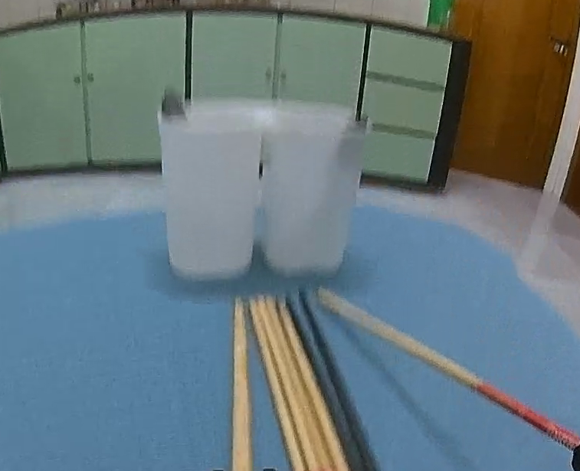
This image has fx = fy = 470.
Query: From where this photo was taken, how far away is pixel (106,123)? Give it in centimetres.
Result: The camera is 200.0 centimetres from pixel (106,123).
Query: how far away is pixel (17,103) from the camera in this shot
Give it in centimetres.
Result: Looks like 190.6 centimetres.
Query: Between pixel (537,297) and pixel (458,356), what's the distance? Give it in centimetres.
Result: Best guess: 15.9 centimetres.
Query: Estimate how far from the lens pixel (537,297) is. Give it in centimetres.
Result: The depth is 40.6 centimetres.
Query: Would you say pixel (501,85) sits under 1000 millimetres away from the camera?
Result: Nope.
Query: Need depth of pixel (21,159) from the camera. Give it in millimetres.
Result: 2029 millimetres, roughly.
